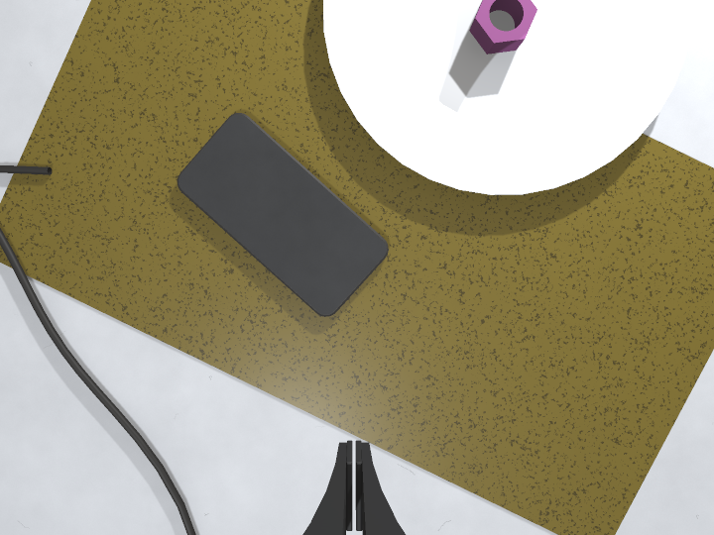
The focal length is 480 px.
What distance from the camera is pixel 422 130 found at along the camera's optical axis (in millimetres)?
359

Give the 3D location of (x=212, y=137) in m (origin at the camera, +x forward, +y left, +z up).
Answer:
(0.366, 0.110, 0.099)

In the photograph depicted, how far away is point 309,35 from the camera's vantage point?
36.9 centimetres

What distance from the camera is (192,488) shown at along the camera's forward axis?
1.270 feet

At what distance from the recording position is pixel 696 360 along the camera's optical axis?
14.71 inches

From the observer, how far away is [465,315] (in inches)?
14.79

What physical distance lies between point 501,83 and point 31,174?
1.219ft

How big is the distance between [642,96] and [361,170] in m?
0.213

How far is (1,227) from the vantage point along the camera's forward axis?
380mm

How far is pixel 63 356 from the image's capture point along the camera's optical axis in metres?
0.378

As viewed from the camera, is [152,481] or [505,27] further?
[152,481]

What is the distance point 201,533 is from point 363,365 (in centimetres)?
19.0

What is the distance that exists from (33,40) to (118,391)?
0.932ft

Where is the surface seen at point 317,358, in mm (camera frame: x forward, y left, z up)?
(380, 31, -72)

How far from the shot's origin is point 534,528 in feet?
1.256
